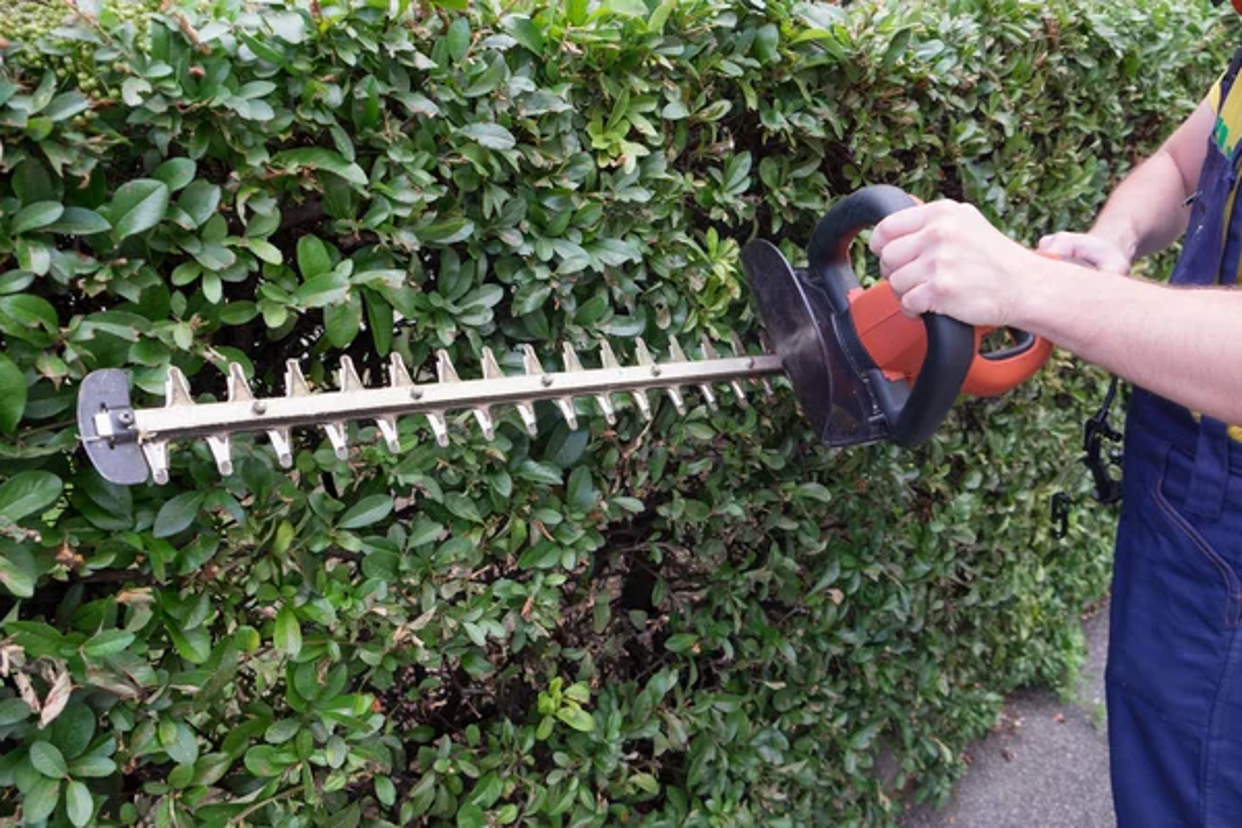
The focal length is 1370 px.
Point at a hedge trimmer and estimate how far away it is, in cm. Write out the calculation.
Location: (800, 319)
Opposite edges: (79, 427), (1048, 344)
Apparent size = √((1048 - 79)² + (427 - 344)²) = 973 px
Physical size ≈ 70.1 cm
Depth = focal length · physical size / apparent size = 1370 · 70.1 / 973 = 98.7 cm
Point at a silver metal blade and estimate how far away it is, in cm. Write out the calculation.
Location: (415, 398)
Opposite edges: (98, 429), (781, 367)
Apparent size = √((781 - 98)² + (429 - 367)²) = 686 px
Physical size ≈ 43.6 cm
Depth = focal length · physical size / apparent size = 1370 · 43.6 / 686 = 87.1 cm
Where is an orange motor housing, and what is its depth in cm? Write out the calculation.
Location: (911, 344)
Opposite edges: (853, 319), (1033, 373)
Apparent size = √((1033 - 853)² + (373 - 319)²) = 188 px
Physical size ≈ 13.6 cm
Depth = focal length · physical size / apparent size = 1370 · 13.6 / 188 = 99.1 cm
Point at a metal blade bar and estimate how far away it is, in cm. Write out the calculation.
Location: (437, 398)
Opposite edges: (133, 429), (779, 367)
Apparent size = √((779 - 133)² + (429 - 367)²) = 649 px
Physical size ≈ 41.2 cm
Depth = focal length · physical size / apparent size = 1370 · 41.2 / 649 = 87.0 cm
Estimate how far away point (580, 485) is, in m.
1.058
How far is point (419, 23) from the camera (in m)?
0.905
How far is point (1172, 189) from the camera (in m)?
1.227
